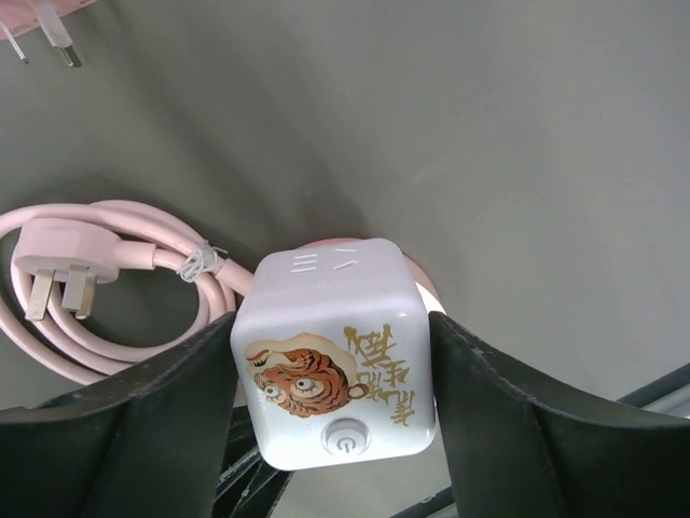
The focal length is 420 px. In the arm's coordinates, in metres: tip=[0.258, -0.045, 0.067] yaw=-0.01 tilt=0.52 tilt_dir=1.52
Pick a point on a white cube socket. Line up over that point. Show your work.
White cube socket: pixel (329, 340)
Going straight down, the gripper lands at: (333, 263)
Error right in the picture ≈ -0.002 m
Error up in the picture ≈ 0.011 m (as if seen from straight overhead; perspective puts the point's pixel below the landing spot)
Picture right, in the arm's axes = (cos(yaw), sin(yaw)) = (cos(-0.01), sin(-0.01)) = (1.000, -0.010)
Picture up, in the arm's axes = (-sin(yaw), cos(yaw)) = (0.010, 1.000)
Move = error right × picture right + error up × picture up = -0.002 × (1.000, -0.010) + 0.011 × (0.010, 1.000) = (-0.002, 0.011) m
Target = tip + move = (0.258, -0.045) + (-0.002, 0.011) = (0.256, -0.034) m
Distance to move = √((-0.002)² + 0.011²) = 0.011 m
Already lined up (within 0.02 m)? 0.011 < 0.02, so yes
